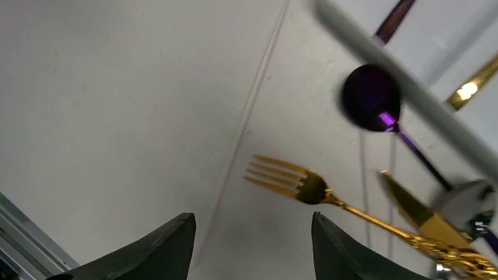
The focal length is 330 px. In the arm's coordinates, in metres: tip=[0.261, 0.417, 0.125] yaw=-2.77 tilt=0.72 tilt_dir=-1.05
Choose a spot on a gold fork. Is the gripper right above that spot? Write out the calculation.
Gold fork: at (298, 183)
Where the gripper would land: (277, 180)
Gap right in the image ≈ 0.017 m
Gap up in the image ≈ -0.001 m
Image right, in the arm's axes = (cos(yaw), sin(yaw)) = (cos(-2.77), sin(-2.77)) = (-0.932, -0.363)
Image up, in the arm's axes = (-sin(yaw), cos(yaw)) = (0.363, -0.932)
Move = gap right × image right + gap up × image up = 0.017 × (-0.932, -0.363) + (-0.001) × (0.363, -0.932) = (-0.016, -0.005) m
New position = tip + move = (0.261, 0.417) + (-0.016, -0.005) = (0.245, 0.412) m
Length of the move = √((-0.016)² + (-0.005)²) = 0.017 m
Lined up (within 0.02 m)? 0.017 < 0.02, so yes
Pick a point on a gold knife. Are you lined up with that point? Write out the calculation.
Gold knife: at (433, 227)
Where the gripper would land: (277, 180)
Gap right in the image ≈ 0.121 m
Gap up in the image ≈ -0.031 m
Image right, in the arm's axes = (cos(yaw), sin(yaw)) = (cos(-2.77), sin(-2.77)) = (-0.932, -0.363)
Image up, in the arm's axes = (-sin(yaw), cos(yaw)) = (0.363, -0.932)
Move = gap right × image right + gap up × image up = 0.121 × (-0.932, -0.363) + (-0.031) × (0.363, -0.932) = (-0.124, -0.015) m
New position = tip + move = (0.261, 0.417) + (-0.124, -0.015) = (0.137, 0.402) m
Length of the move = √((-0.124)² + (-0.015)²) = 0.125 m
Lined up (within 0.02 m)? 0.125 ≥ 0.02, so no
